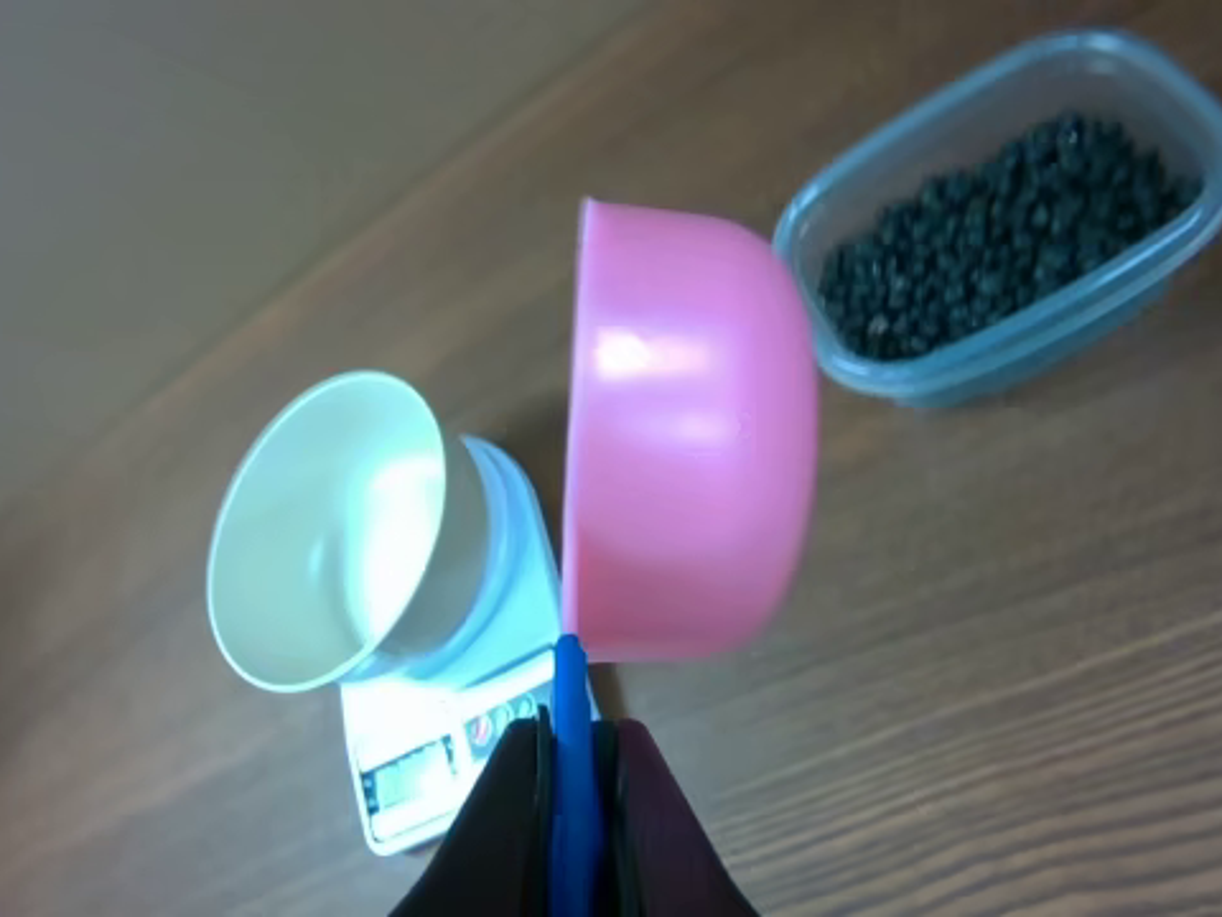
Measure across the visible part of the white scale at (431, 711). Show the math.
Real size: about 20.3 cm
Edge pixels: (366, 844), (539, 503)
Apparent size = sqrt((539 - 366)^2 + (844 - 503)^2) = 382 px
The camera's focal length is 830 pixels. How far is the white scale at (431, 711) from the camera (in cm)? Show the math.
Depth = focal length * real size / apparent size = 830 * 20.3 / 382 = 44.1 cm
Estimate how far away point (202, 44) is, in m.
0.532
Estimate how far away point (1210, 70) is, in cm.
36.6
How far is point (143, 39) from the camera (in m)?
0.520
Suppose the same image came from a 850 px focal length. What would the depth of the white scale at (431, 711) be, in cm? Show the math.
Depth = focal length * real size / apparent size = 850 * 20.3 / 382 = 45.2 cm
